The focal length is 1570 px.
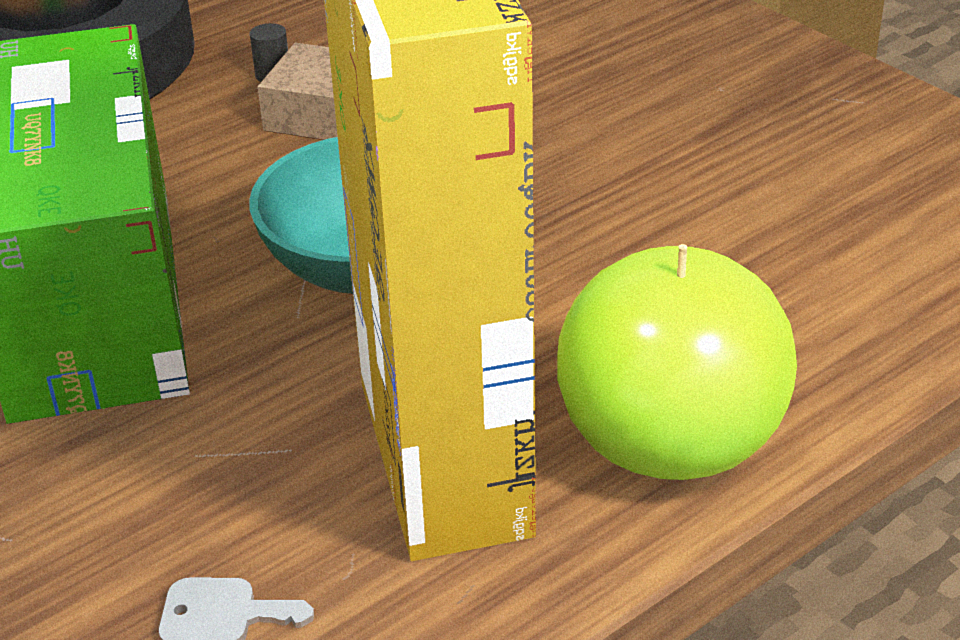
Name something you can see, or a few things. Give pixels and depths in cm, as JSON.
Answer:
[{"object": "cap", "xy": [267, 47], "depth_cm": 67.6}, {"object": "box", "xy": [83, 231], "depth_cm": 47.8}]

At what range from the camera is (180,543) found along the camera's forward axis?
473 mm

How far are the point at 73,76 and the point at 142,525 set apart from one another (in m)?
0.165

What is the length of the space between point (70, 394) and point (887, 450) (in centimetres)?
26.5

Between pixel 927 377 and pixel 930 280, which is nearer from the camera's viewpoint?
pixel 927 377

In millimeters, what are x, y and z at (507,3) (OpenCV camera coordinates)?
(6, -75, 371)

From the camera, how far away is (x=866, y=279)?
56.5 centimetres

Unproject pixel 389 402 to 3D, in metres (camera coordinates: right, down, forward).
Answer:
(-0.026, 0.023, 0.447)

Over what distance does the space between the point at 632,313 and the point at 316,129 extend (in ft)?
0.773

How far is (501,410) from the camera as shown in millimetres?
435

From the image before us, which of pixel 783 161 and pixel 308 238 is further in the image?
pixel 783 161

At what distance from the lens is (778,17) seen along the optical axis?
28.42 inches

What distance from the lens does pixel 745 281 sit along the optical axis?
464 mm

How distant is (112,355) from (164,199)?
0.307 feet

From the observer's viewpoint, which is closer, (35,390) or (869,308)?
(35,390)

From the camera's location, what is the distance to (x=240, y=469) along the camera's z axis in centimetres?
49.7

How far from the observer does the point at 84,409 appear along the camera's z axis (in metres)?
0.519

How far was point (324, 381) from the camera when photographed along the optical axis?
1.737ft
